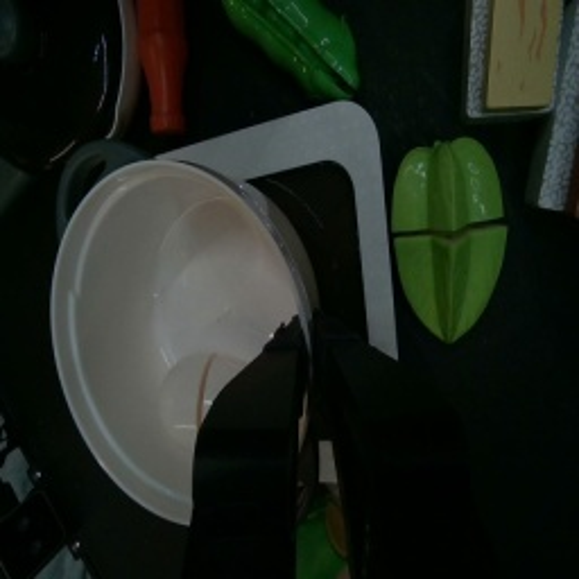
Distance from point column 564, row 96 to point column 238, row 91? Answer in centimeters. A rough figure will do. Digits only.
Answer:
13
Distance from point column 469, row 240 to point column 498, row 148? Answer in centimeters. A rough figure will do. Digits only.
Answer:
4
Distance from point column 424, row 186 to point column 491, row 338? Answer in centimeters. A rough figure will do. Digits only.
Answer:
6
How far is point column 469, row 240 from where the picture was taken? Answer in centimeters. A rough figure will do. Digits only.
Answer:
13
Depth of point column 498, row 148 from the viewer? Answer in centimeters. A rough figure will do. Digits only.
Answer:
14
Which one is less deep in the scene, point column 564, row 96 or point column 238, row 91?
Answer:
point column 564, row 96
